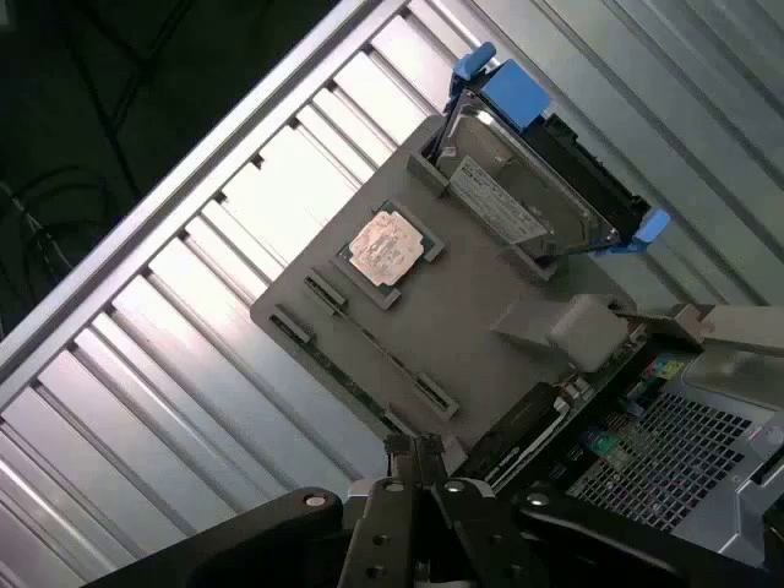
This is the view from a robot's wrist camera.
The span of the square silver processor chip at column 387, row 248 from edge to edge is 5.1 cm.
